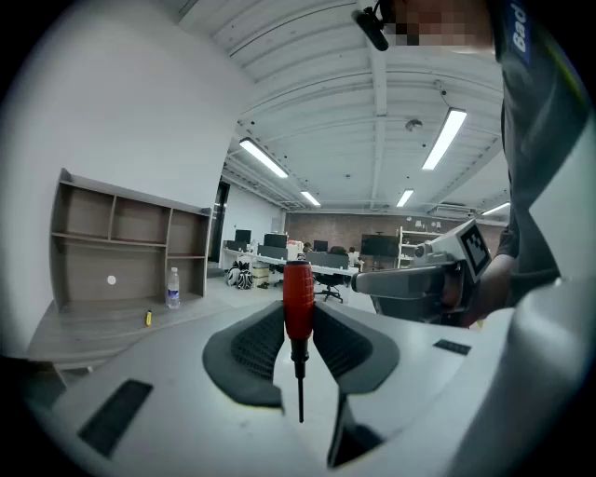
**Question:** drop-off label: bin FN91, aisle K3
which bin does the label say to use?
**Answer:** FN91

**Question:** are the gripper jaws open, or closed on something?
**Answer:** closed on something

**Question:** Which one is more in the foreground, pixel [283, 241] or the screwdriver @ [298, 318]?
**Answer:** I'd say the screwdriver @ [298, 318].

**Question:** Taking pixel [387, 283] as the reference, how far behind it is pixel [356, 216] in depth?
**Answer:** 466 cm farther.

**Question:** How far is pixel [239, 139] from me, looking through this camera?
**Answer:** 186 cm or so.

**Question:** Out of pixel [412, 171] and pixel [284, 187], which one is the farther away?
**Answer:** I'd go with pixel [284, 187].

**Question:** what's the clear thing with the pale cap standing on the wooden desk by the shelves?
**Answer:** a plastic water bottle

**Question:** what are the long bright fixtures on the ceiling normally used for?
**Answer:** lighting the room

